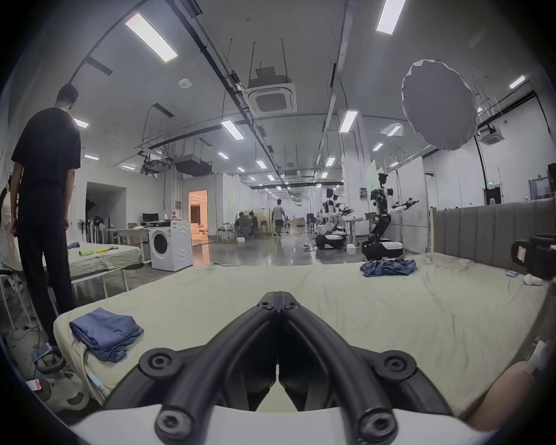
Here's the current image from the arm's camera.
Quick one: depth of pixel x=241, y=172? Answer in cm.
886.5

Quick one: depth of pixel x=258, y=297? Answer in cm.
67.5

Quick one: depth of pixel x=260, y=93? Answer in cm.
279.7

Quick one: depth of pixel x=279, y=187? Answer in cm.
864.1

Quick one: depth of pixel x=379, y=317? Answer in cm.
42.6

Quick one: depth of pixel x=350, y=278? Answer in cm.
82.6

